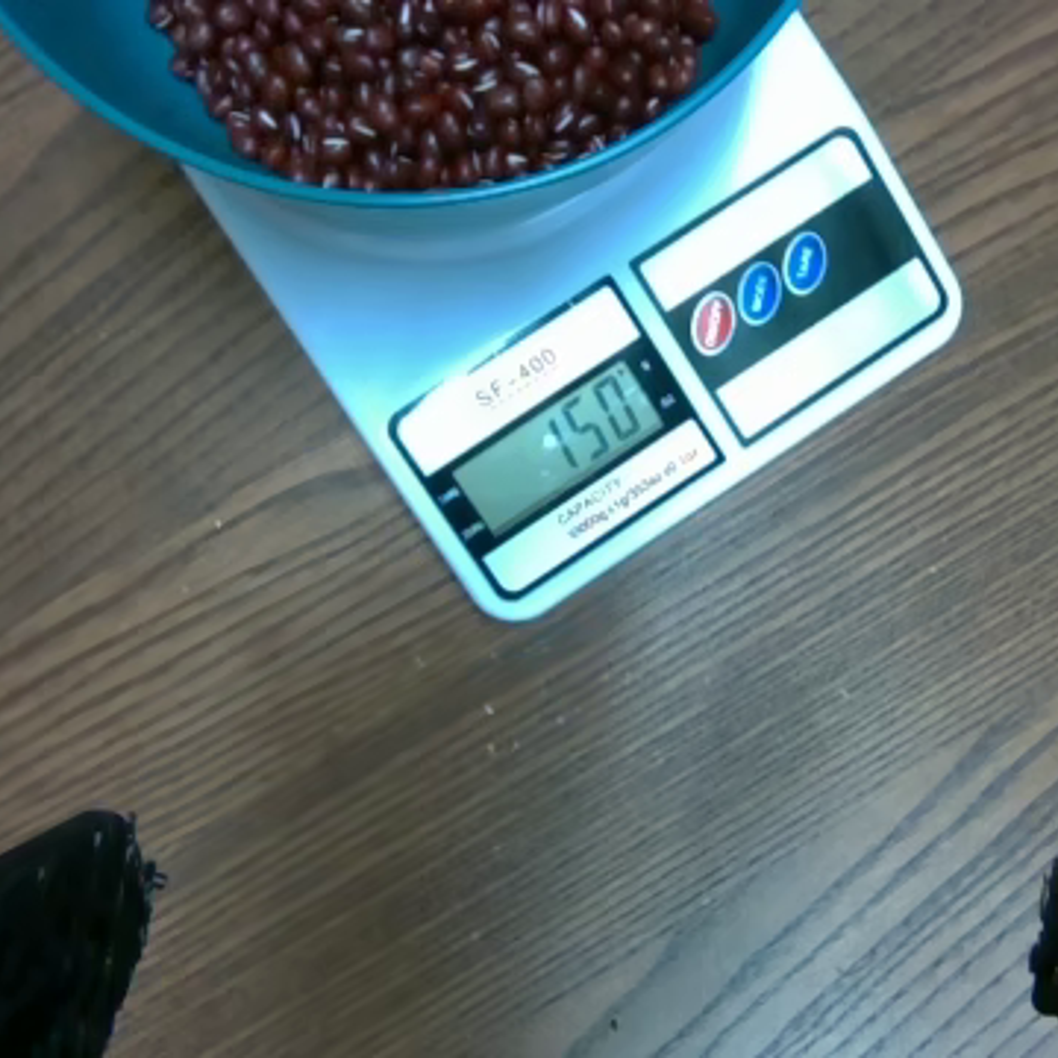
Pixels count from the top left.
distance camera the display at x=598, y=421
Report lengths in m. The depth is 0.248 metres.
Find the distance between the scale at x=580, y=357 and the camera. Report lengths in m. Depth: 0.243 metres.
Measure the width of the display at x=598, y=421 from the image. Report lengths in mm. Best guess: 21 millimetres.
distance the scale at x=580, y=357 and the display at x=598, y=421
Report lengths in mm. Roughly 17 millimetres in a straight line.
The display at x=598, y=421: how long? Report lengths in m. Around 0.052 metres long.
